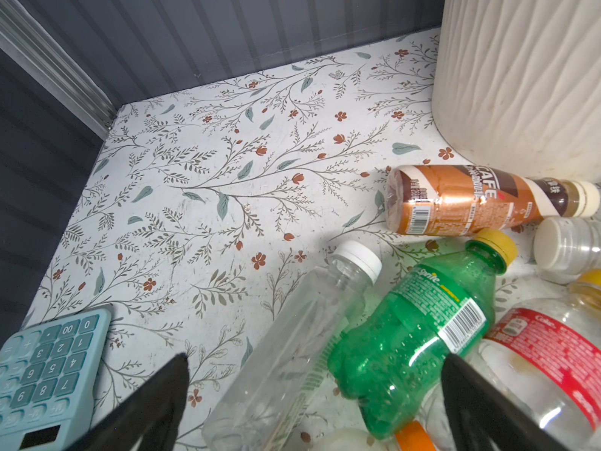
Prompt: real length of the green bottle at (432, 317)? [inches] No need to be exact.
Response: Approximately 6 in

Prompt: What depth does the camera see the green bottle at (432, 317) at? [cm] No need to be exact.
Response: Approximately 16 cm

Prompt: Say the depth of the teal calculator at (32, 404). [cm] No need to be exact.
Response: Approximately 22 cm

